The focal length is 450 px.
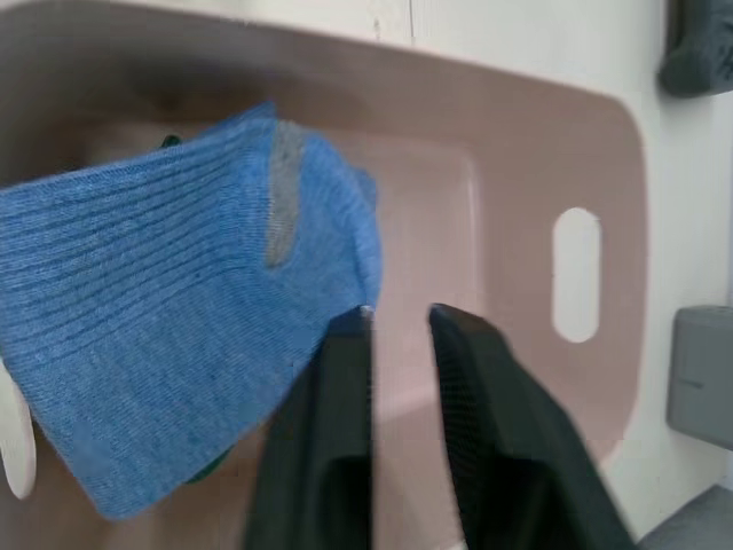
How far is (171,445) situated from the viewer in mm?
122

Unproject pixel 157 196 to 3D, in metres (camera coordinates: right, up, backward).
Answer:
(-0.052, 0.020, -0.112)

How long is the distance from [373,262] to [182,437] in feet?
0.258

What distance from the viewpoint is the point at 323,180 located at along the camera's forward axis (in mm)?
140

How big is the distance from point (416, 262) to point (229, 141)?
146 millimetres

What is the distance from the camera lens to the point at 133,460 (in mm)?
116

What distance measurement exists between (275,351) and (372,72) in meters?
0.094

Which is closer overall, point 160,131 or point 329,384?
point 329,384

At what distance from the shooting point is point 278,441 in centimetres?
6.3

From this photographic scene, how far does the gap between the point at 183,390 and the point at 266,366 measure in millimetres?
25

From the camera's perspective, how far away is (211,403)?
0.424 ft

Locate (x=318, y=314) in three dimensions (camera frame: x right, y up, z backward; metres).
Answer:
(-0.015, -0.013, -0.146)

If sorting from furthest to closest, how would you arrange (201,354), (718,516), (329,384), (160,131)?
(718,516)
(160,131)
(201,354)
(329,384)

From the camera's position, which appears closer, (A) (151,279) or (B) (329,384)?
(B) (329,384)

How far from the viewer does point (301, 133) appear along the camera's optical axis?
0.135 m

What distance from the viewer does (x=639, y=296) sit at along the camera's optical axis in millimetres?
207

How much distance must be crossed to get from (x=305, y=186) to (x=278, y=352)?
0.053 m

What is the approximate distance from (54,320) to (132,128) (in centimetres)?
9.5

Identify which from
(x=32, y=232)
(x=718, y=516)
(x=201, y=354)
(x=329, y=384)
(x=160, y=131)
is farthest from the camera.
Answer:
(x=718, y=516)

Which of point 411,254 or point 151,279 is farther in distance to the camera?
point 411,254

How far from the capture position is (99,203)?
103mm

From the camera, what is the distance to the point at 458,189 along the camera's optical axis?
0.258 m

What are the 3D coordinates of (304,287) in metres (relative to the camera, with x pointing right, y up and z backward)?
(-0.019, -0.004, -0.142)
